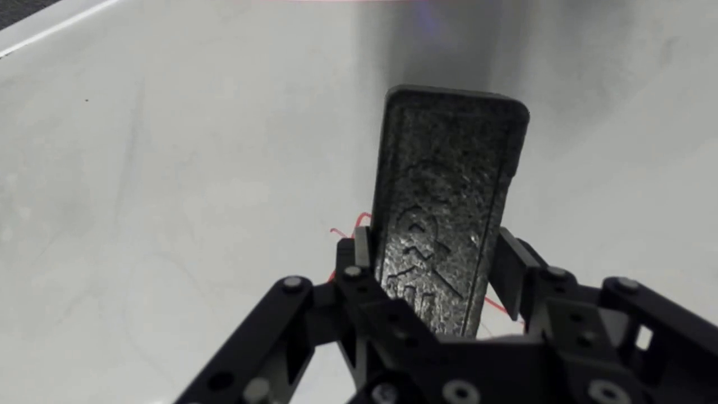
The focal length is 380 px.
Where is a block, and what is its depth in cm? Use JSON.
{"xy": [446, 208], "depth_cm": 15.2}
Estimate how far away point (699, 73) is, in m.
0.193
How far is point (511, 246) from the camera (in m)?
0.148
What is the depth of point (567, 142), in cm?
21.1
